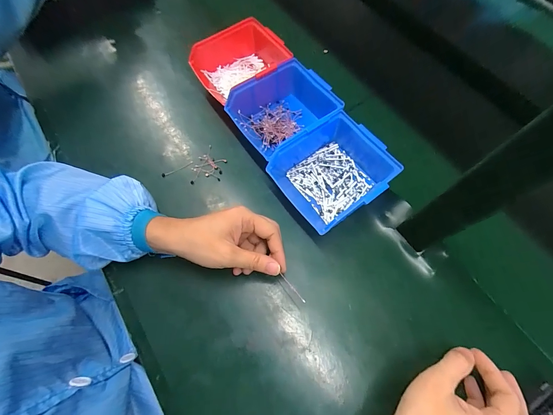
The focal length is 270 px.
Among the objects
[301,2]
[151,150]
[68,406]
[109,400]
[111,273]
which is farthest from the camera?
[301,2]

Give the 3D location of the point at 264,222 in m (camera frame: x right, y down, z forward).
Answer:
(-0.013, 0.018, 0.314)

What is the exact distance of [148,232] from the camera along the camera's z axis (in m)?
0.302

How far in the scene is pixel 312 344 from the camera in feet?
1.064

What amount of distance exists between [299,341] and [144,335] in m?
0.184

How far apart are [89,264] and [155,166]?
0.165 meters

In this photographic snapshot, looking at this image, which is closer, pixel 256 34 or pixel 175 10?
pixel 256 34

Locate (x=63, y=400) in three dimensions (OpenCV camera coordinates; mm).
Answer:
(-200, 181, 257)

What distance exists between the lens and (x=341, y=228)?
1.248ft

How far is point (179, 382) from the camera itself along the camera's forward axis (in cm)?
30.2

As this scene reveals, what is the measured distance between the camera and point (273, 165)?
0.381 metres

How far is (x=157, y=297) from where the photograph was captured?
343 mm

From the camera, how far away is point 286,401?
30.0cm

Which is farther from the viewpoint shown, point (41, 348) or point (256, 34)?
point (256, 34)

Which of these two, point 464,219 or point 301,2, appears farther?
point 301,2

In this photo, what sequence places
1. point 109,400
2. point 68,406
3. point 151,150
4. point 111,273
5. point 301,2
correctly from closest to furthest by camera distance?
point 68,406 < point 109,400 < point 111,273 < point 151,150 < point 301,2

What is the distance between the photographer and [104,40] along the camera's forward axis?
54.6cm

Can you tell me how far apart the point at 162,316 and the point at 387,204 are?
0.330m

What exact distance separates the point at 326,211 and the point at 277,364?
20.2 centimetres

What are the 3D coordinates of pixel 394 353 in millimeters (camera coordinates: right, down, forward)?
(139, 172, 322)

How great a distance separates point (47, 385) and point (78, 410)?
3.9cm

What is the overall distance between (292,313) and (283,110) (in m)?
0.316

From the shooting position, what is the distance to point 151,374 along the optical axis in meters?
0.308
